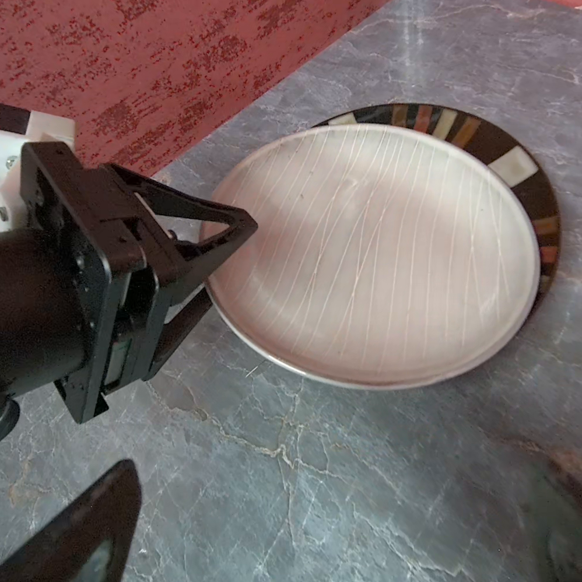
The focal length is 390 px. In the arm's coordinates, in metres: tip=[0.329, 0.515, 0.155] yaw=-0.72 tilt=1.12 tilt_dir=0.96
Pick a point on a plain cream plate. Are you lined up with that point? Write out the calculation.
Plain cream plate: pixel (372, 259)
Spot straight below the gripper: (382, 532)
Error right in the picture ≈ 0.010 m (measured parallel to the ground, though from here the point appears left of the landing spot)
Error up in the picture ≈ 0.140 m
Picture right, in the arm's axes = (cos(yaw), sin(yaw)) = (cos(-0.72), sin(-0.72)) = (0.752, -0.659)
Picture up, in the arm's axes = (-sin(yaw), cos(yaw)) = (0.659, 0.752)
Move = error right × picture right + error up × picture up = 0.010 × (0.752, -0.659) + 0.140 × (0.659, 0.752) = (0.100, 0.099) m
New position = tip + move = (0.329, 0.515) + (0.100, 0.099) = (0.429, 0.614) m
Distance to move = √(0.100² + 0.099²) = 0.141 m
Lined up (within 0.02 m)? 0.141 ≥ 0.02, so no
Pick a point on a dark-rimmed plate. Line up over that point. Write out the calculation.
Dark-rimmed plate: pixel (518, 168)
Spot straight below the gripper: (382, 532)
Error right in the picture ≈ 0.117 m
Error up in the picture ≈ 0.196 m
Picture right, in the arm's axes = (cos(yaw), sin(yaw)) = (cos(-0.72), sin(-0.72)) = (0.752, -0.659)
Picture up, in the arm's axes = (-sin(yaw), cos(yaw)) = (0.659, 0.752)
Move = error right × picture right + error up × picture up = 0.117 × (0.752, -0.659) + 0.196 × (0.659, 0.752) = (0.217, 0.070) m
New position = tip + move = (0.329, 0.515) + (0.217, 0.070) = (0.546, 0.585) m
Distance to move = √(0.217² + 0.070²) = 0.228 m
Lined up before the move (within 0.02 m)? 0.228 ≥ 0.02, so no
